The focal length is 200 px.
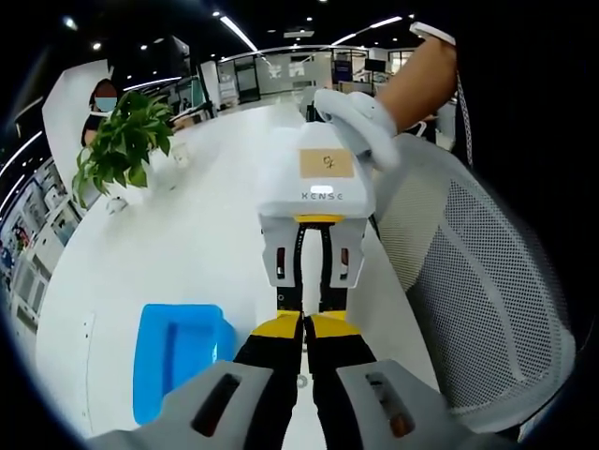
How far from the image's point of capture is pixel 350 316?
0.215m

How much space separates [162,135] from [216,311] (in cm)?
51.0

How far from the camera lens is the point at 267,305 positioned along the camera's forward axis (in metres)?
0.236

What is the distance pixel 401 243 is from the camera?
1.007 ft

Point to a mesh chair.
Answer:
[488,282]

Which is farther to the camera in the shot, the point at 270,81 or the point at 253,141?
the point at 270,81

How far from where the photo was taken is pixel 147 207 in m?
0.445

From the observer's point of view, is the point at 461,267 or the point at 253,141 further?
the point at 253,141

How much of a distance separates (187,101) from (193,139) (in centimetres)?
517.4

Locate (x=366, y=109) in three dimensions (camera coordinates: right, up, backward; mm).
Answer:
(32, 59, -85)

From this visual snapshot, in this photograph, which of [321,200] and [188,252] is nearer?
[321,200]

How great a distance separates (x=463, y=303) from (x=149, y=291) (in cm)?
47.9

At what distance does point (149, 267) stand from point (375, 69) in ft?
17.330

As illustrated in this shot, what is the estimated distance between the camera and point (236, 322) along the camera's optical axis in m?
0.219

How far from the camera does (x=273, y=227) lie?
15.6cm

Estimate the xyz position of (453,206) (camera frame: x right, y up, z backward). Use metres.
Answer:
(0.209, 0.026, -0.216)

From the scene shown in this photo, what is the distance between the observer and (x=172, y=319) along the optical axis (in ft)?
0.647

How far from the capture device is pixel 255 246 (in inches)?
12.27
